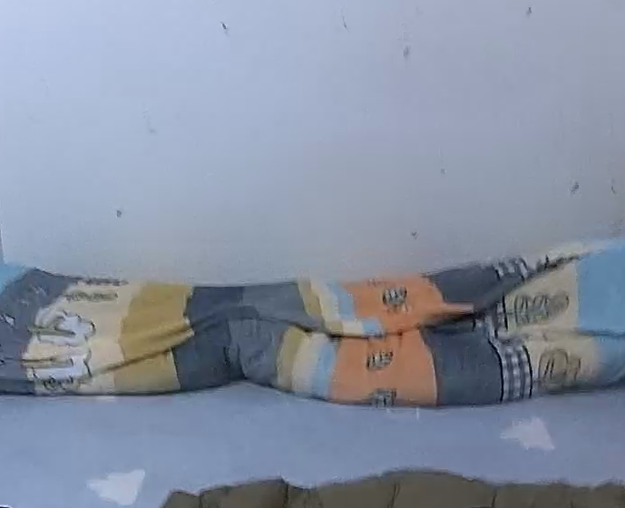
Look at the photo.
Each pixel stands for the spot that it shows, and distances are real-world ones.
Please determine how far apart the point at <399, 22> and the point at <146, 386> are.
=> 3.3 ft
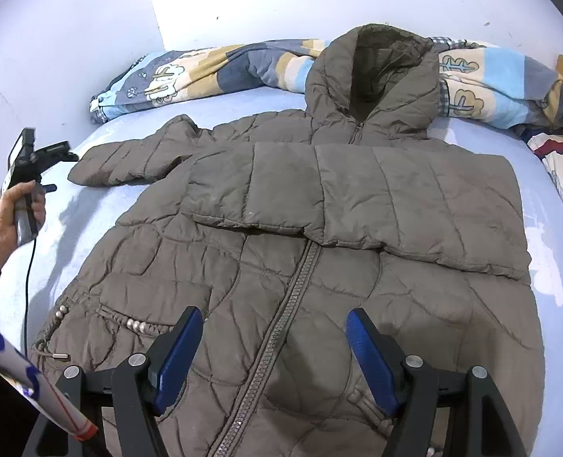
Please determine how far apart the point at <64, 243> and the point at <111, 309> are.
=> 0.8 ft
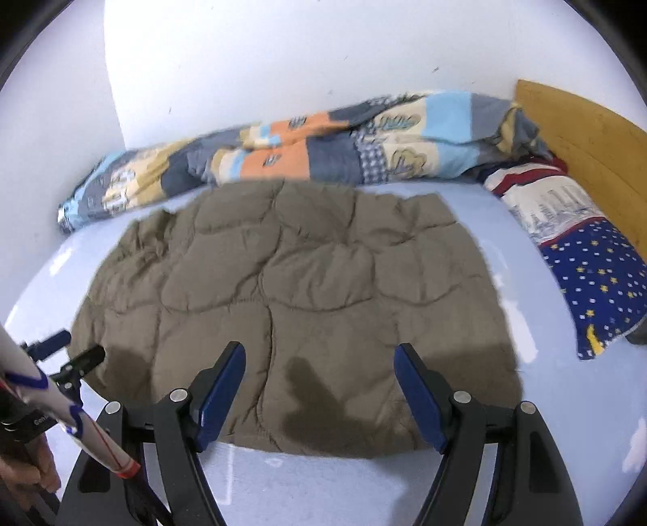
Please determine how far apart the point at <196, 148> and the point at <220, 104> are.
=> 1.5 ft
